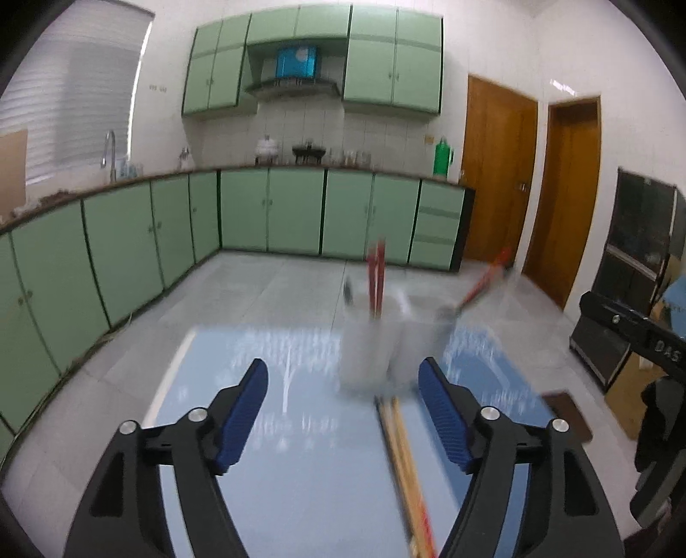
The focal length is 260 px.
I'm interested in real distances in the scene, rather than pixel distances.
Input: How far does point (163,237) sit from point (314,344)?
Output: The direct distance between point (314,344) and point (163,237) works out to 5.0 feet.
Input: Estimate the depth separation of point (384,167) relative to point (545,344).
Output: Behind point (545,344), at a greater camera distance, sits point (384,167), by 3.3 feet.
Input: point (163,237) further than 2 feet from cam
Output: Yep
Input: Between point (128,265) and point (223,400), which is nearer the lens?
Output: Of point (223,400) and point (128,265), nearest the camera position is point (223,400).
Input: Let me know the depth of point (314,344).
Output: Point (314,344) lies at roughly 1.4 feet from the camera.
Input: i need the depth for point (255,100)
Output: The distance from the camera to point (255,100) is 6.5 feet.
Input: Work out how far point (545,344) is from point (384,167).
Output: Measured in 3D, the distance from point (545,344) to point (384,167) is 6.8 feet.
